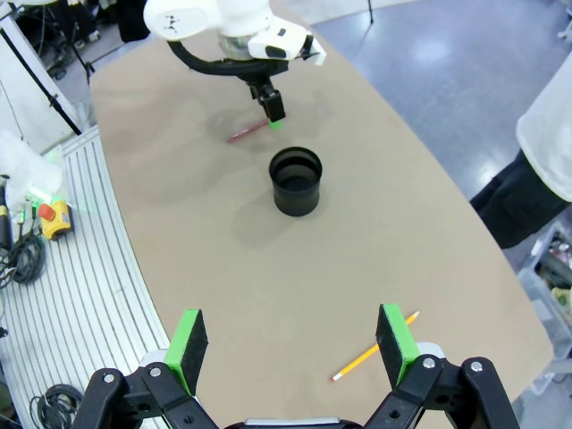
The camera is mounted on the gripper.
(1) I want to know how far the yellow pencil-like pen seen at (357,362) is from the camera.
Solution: Around 47.4 cm
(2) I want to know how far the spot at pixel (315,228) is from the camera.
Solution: Around 56.3 cm
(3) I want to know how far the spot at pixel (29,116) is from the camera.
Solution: Around 144.6 cm
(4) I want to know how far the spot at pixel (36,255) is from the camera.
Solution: Around 68.7 cm
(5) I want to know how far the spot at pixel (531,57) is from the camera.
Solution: Around 203.0 cm
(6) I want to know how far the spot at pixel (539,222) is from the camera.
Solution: Around 81.1 cm
